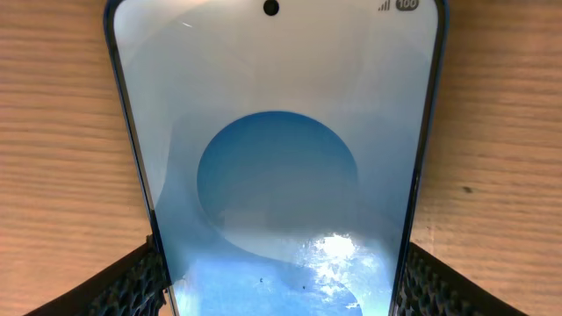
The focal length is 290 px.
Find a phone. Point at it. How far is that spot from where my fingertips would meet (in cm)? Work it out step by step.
Where the fingertips would meet: at (280, 259), depth ~ 9.5 cm
Phone: at (277, 88), depth ~ 7.0 cm
Forward = object depth - fingertip depth = 7.0 - 9.5 = -2.5 cm
Right of the fingertips ~ 0.0 cm
Down from the fingertips ~ -5.1 cm
Total distance = sqrt(forward**2 + right**2 + down**2) = sqrt((-2.5)**2 + 0.0**2 + (-5.1)**2) = 5.7 cm
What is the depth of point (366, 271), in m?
0.09
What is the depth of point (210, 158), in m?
0.08
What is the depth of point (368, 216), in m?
0.08
